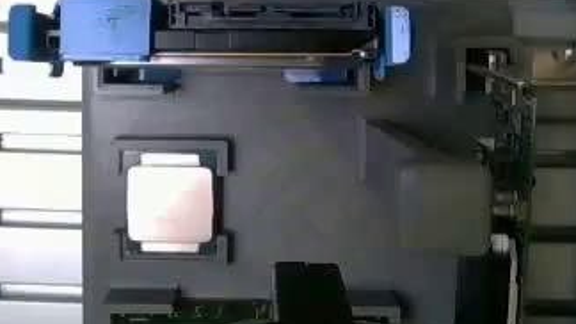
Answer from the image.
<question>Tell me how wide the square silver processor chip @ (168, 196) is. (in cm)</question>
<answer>About 4.2 cm across.</answer>
